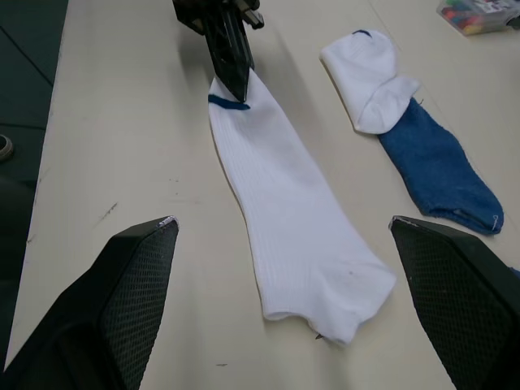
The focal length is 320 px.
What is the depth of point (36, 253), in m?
0.178
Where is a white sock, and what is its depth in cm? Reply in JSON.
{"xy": [318, 272], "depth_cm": 21.4}
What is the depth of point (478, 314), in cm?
6.4
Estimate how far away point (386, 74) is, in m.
0.351
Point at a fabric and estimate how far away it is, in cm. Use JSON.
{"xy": [444, 187], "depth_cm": 28.1}
